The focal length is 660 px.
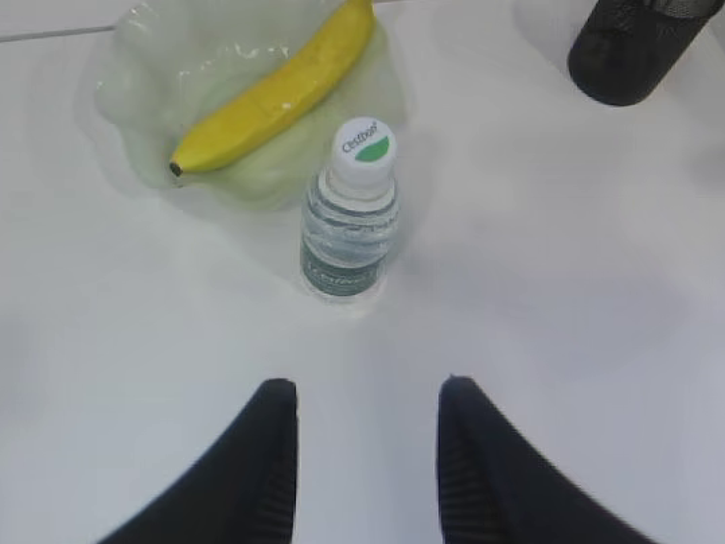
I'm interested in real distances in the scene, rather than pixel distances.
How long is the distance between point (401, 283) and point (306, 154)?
0.127 metres

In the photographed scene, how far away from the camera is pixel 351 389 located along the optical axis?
448 mm

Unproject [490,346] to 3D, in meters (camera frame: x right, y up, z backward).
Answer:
(0.090, -0.053, -0.470)

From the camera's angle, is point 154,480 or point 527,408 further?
point 527,408

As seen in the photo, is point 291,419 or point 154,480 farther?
point 154,480

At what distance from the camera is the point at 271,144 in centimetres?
51.0

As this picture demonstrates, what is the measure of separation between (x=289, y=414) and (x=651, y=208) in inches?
19.28

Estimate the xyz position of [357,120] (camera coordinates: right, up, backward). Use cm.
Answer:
(-0.3, 7.5, -32.4)

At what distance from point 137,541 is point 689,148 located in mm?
579

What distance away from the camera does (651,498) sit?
0.444m

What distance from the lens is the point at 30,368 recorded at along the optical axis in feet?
1.415

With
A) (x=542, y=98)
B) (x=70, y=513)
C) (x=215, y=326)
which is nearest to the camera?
(x=70, y=513)

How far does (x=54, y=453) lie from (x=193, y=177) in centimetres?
20.0

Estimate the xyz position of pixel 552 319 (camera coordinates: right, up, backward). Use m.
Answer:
(0.137, -0.034, -0.483)

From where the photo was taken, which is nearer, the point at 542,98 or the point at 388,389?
the point at 388,389

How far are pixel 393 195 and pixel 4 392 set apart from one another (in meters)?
0.278

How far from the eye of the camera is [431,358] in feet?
1.516

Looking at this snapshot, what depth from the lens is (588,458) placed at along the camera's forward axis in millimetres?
449

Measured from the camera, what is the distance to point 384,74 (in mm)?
519

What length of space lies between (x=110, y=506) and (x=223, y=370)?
10.3 centimetres

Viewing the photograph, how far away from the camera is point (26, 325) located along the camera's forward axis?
0.441 meters

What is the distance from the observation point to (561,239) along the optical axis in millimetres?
508

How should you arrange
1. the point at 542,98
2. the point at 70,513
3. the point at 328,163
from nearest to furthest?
the point at 328,163
the point at 70,513
the point at 542,98
